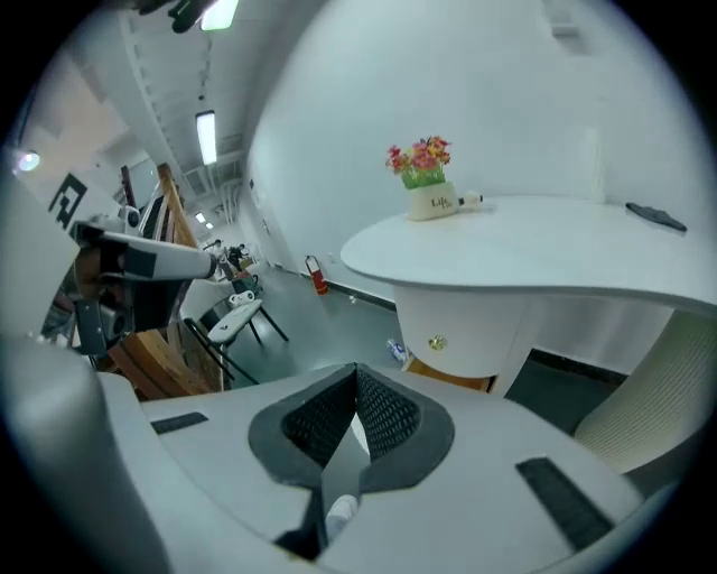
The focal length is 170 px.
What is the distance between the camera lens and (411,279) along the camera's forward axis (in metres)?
0.171

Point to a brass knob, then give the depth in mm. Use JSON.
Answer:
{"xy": [436, 342], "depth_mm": 274}

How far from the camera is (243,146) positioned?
1.901 m

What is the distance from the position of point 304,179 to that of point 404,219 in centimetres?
122.0

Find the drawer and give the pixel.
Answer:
(448, 378)

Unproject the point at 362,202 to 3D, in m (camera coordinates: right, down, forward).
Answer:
(0.021, -0.513, 0.959)

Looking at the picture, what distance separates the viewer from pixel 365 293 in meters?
1.447

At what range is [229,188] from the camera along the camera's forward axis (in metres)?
2.986

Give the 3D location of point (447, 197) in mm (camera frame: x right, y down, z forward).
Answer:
(205, -208, 341)

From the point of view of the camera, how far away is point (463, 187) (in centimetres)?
53.6

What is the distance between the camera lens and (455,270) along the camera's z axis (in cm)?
15.8

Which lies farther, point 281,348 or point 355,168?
point 281,348

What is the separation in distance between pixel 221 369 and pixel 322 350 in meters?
0.858

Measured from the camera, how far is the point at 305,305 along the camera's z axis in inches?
70.29

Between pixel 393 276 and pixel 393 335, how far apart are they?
96.3 cm

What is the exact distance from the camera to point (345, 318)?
1.382m

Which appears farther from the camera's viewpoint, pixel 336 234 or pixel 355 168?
pixel 336 234

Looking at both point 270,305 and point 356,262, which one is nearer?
point 356,262

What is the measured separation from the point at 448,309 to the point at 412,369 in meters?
0.300
